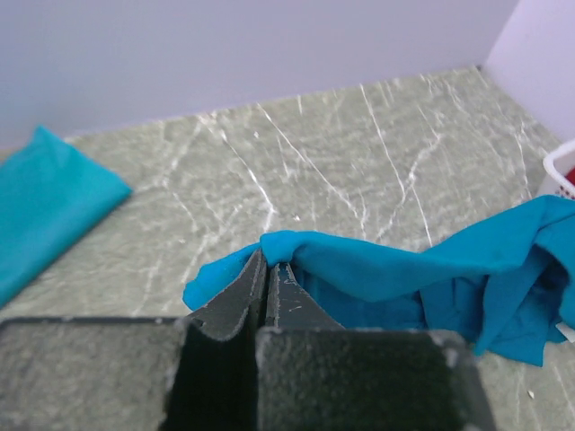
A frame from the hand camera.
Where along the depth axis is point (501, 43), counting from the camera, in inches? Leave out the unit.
32.3
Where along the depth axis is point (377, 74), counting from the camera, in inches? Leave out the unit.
30.7
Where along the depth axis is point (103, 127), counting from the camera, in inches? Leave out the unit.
24.9
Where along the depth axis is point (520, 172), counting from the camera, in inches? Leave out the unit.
25.9
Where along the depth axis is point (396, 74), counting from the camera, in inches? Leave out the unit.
31.4
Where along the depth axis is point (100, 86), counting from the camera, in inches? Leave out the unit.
22.5
